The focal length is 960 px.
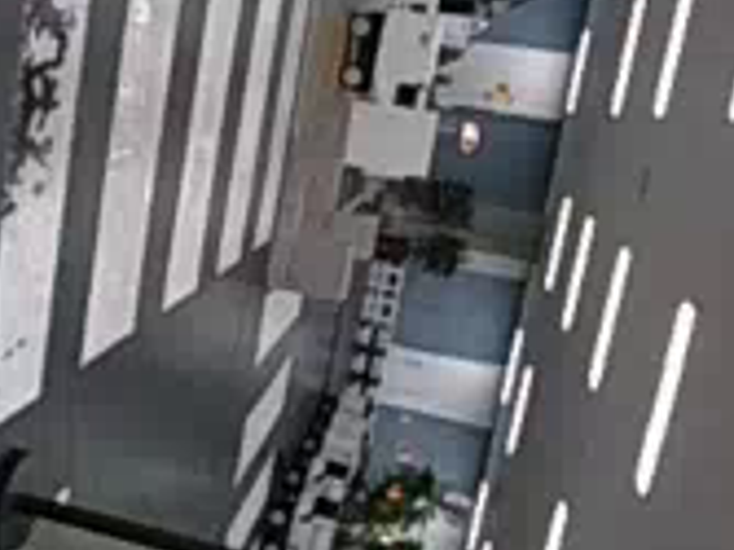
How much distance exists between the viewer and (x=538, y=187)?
13.815 m

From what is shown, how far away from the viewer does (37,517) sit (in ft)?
9.713

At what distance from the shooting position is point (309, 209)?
23.359 ft

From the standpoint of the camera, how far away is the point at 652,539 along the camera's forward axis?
609.4 cm

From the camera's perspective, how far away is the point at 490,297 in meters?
14.011

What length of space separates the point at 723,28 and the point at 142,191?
4941 millimetres

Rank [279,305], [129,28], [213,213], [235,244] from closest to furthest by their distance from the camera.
[129,28] < [213,213] < [235,244] < [279,305]

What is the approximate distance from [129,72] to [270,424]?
569.4cm

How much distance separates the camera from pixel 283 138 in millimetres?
6165

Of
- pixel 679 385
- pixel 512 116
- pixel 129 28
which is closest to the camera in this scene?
pixel 129 28

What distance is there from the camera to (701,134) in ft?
23.103

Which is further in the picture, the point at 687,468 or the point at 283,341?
the point at 283,341

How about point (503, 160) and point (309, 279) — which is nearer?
point (309, 279)

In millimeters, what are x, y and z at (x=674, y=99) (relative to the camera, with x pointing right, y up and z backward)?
(2356, 1393, -8075)

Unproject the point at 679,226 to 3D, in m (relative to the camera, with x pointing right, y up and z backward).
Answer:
(2.103, 0.342, -7.141)

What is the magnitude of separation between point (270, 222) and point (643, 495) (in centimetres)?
293.0

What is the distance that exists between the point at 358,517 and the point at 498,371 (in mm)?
4174

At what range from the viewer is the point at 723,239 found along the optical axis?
601.6 centimetres

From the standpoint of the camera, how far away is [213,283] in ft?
16.288

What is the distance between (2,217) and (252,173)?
10.194 feet

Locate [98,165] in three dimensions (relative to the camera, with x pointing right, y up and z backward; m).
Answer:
(-0.860, 0.354, -2.967)

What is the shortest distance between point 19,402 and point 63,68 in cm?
99.6

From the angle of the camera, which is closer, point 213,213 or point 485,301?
point 213,213
